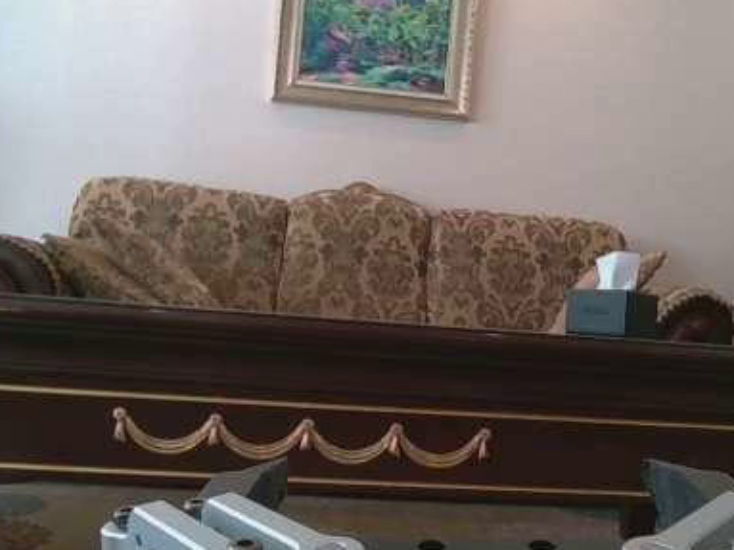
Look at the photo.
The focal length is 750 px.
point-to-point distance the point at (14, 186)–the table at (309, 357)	256 cm
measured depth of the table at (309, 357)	92 cm
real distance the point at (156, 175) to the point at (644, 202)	203 cm
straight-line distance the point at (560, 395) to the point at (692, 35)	281 cm
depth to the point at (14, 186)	307 cm
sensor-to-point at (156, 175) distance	309 cm
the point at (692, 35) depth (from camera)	318 cm
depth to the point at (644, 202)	313 cm
